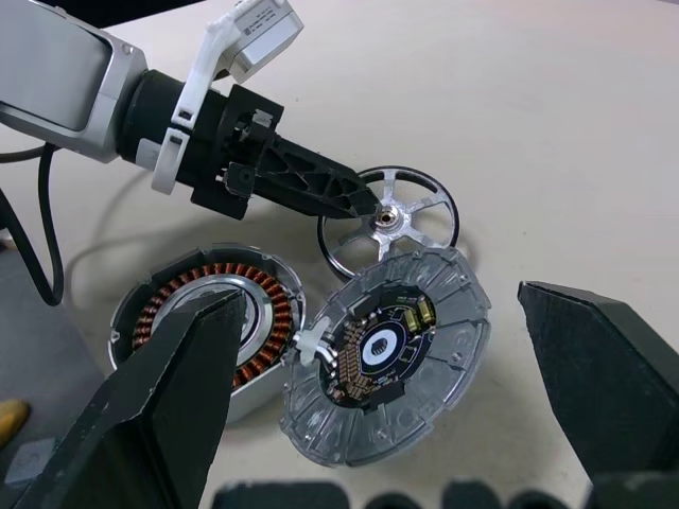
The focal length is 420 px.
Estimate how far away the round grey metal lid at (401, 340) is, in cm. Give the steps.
Actual size: about 8.6 cm
Endpoints: (301, 453), (468, 266)
Size in the image = sqrt((468 - 301)^2 + (453 - 266)^2) = 251 px
Depth = focal length * actual size / size in the image = 420 * 8.6 / 251 = 14.4 cm
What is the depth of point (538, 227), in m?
0.27
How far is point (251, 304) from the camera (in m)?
0.21
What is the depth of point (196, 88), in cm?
19.4
